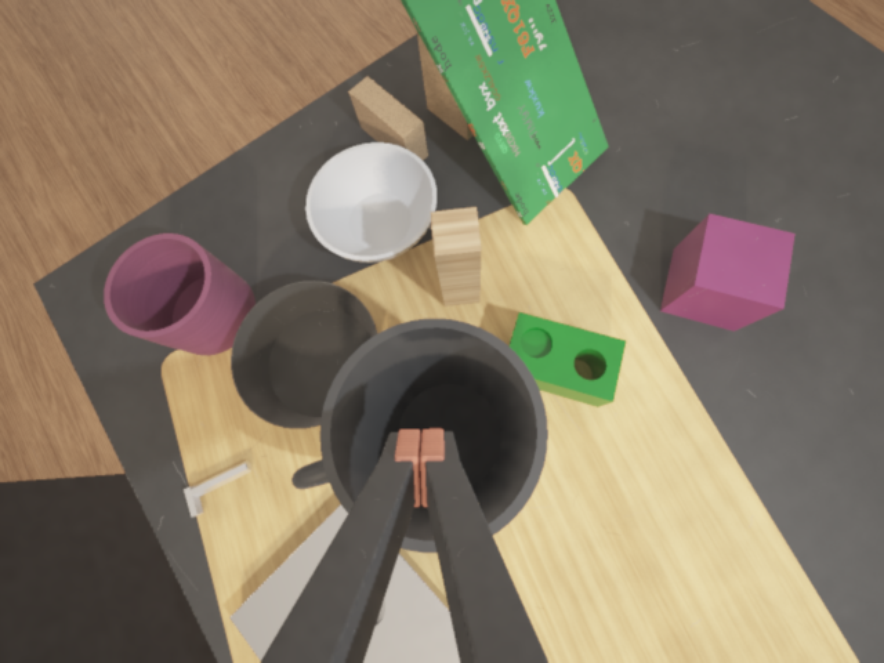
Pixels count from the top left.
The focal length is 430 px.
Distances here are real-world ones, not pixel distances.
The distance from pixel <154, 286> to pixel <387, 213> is 187 mm.
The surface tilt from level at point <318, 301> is 75 deg.
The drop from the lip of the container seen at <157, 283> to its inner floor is 61 mm.
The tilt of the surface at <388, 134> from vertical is 1 deg.
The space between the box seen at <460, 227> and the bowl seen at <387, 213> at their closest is 19 mm.
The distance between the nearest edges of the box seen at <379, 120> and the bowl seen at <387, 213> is 5 mm.
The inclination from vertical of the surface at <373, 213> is 90 deg.
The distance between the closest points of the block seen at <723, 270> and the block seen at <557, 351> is 51 mm.
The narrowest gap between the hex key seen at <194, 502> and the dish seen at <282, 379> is 43 mm.
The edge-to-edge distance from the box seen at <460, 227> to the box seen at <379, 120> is 99 mm.
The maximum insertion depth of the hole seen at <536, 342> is 6 mm.
